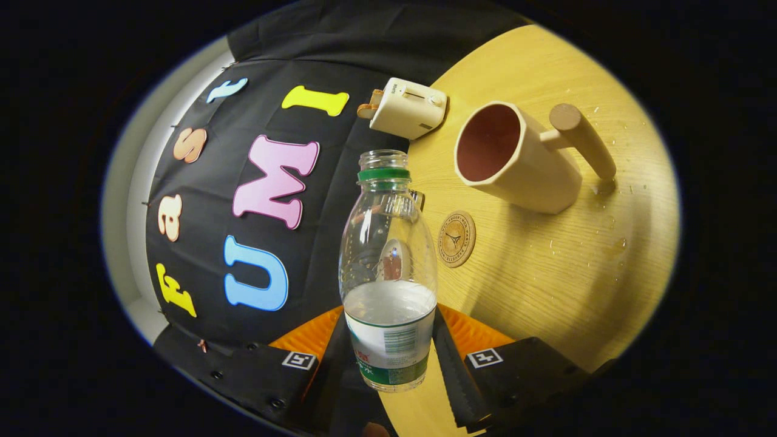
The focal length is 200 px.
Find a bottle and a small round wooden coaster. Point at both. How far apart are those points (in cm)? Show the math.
Bottle: at (386, 246), depth ≈ 10.2 cm
Small round wooden coaster: at (457, 229), depth ≈ 35.2 cm
Gap in the image plane ≈ 11.9 cm
Depth gap = 35.2 − 10.2 = 25.0 cm
Total distance = √(gap in the image plane² + depth gap²) = √(11.9² + 25.0²) = 27.7 cm
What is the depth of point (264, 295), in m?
0.582
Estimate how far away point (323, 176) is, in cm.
64.5
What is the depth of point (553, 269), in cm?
18.7
